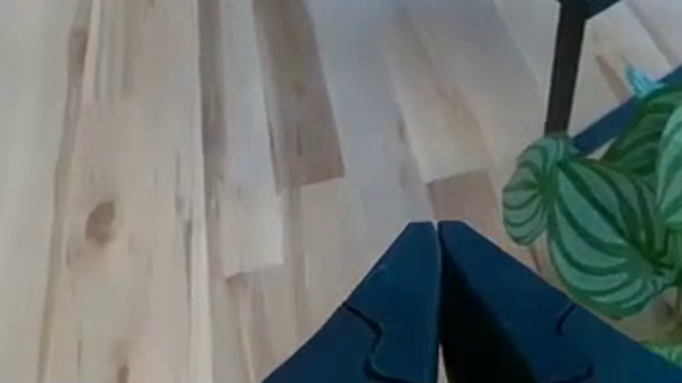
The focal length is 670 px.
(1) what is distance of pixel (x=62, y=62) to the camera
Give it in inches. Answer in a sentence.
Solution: Along the camera's viewing axis, pixel (x=62, y=62) is 20.5 in out.
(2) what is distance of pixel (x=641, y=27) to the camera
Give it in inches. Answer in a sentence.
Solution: Along the camera's viewing axis, pixel (x=641, y=27) is 17.6 in out.
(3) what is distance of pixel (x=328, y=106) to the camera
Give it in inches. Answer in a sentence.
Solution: Along the camera's viewing axis, pixel (x=328, y=106) is 17.7 in out.
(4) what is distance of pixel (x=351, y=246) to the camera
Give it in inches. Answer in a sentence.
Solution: Along the camera's viewing axis, pixel (x=351, y=246) is 15.2 in out.
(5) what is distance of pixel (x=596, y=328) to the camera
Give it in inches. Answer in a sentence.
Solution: Along the camera's viewing axis, pixel (x=596, y=328) is 2.7 in out.
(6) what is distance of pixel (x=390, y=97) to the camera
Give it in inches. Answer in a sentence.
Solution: Along the camera's viewing axis, pixel (x=390, y=97) is 17.5 in out.
